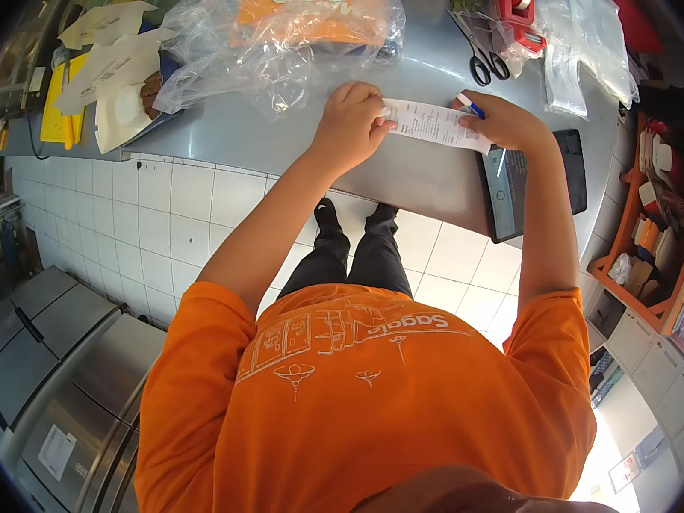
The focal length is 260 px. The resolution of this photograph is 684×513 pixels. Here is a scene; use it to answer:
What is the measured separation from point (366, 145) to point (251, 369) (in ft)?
0.93

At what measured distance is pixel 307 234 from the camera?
47.93 inches

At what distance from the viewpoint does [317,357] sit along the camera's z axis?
20.2 centimetres

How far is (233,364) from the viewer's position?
0.660 ft

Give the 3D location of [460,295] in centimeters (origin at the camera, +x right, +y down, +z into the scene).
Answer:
(68.4, 22.3, 139.4)

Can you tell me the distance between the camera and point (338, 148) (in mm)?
298

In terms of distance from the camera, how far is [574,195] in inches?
13.00

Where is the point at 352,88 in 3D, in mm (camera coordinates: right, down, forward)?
(13, -217, 289)

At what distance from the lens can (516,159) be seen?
1.100ft

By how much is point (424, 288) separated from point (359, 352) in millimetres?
1262

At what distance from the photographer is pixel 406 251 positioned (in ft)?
4.42

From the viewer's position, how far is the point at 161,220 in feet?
4.45

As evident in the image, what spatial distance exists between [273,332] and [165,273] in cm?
171.0

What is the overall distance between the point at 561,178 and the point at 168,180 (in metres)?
1.68

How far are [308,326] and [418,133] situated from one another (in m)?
0.29

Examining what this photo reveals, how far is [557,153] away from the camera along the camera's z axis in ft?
0.70

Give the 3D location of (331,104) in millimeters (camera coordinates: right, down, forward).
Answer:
(-14, -201, 305)
